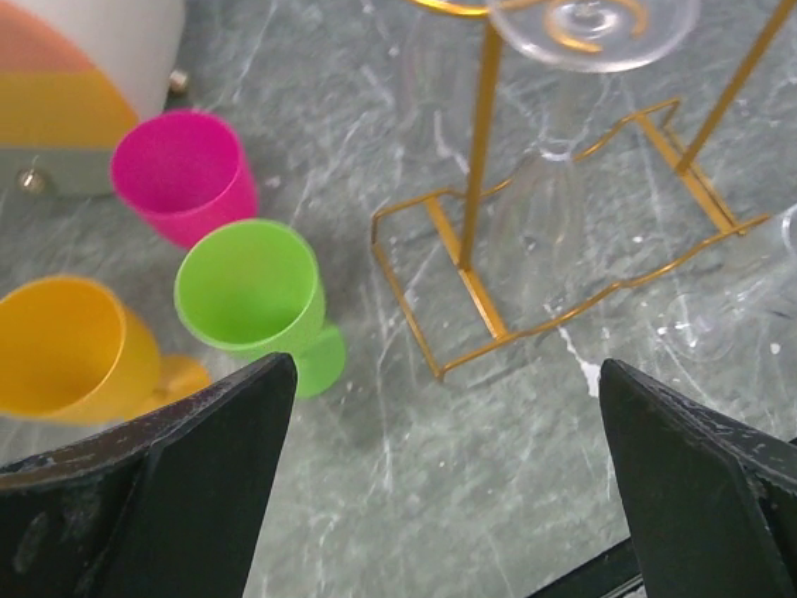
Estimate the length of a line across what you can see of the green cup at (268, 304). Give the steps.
Real size ≈ 8.0 cm
Endpoints: (239, 356), (305, 241)
Apparent size = sqrt((305 - 239)^2 + (356 - 241)^2) = 133 px
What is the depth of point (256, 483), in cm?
12.1
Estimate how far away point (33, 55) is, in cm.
35.6
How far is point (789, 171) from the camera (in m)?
0.582
